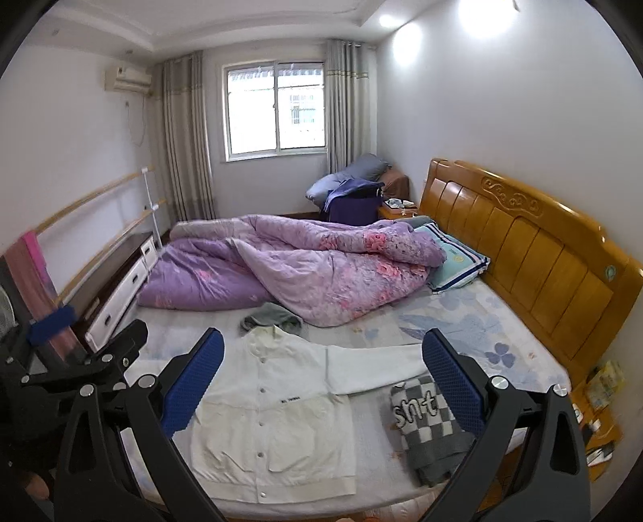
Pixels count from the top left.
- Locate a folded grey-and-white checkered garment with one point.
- [430, 426]
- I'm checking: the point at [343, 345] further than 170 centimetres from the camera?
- No.
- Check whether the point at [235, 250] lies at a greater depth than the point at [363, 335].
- Yes.
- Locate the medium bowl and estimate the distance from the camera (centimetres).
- This photo doesn't show any medium bowl.
